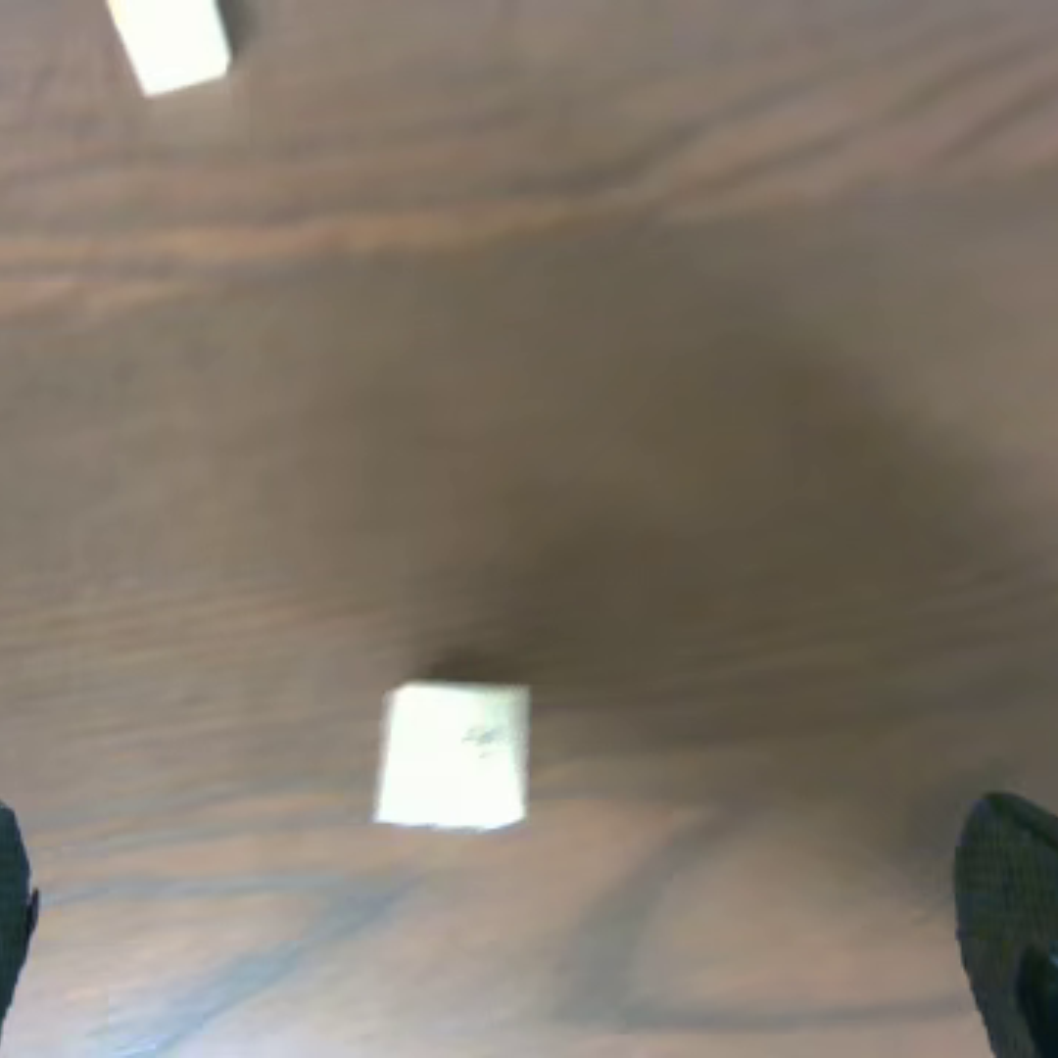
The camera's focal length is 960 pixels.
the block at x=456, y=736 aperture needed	3 cm
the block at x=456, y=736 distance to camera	22 cm
